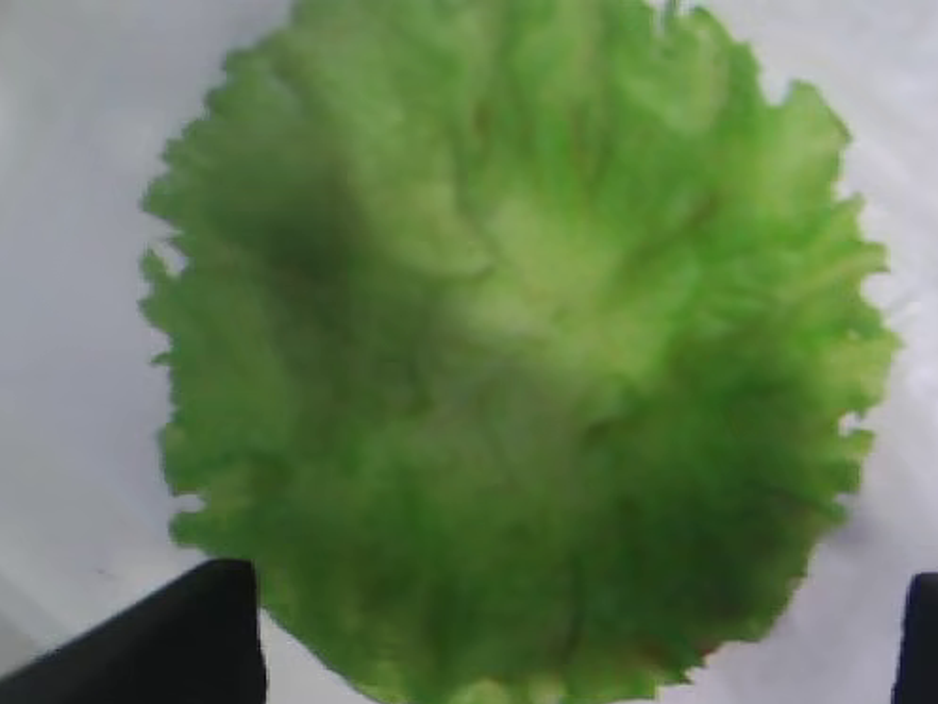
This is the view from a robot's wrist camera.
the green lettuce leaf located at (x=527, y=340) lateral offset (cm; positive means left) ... +1.0
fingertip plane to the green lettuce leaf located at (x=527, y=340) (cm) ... 3.1
